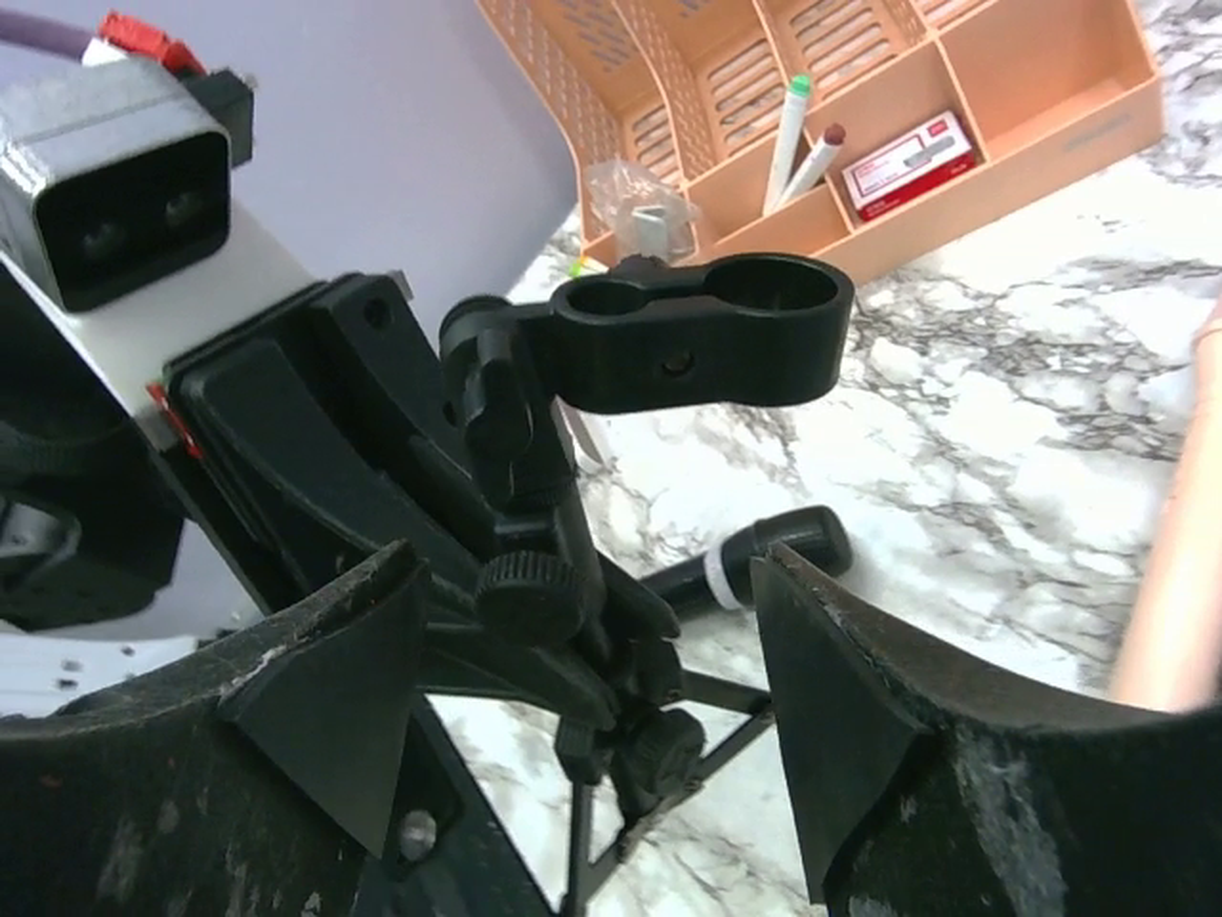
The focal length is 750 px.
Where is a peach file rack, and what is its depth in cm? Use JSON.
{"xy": [905, 56], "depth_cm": 41.5}
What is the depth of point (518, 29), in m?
0.56
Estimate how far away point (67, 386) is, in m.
0.21
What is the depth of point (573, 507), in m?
0.15
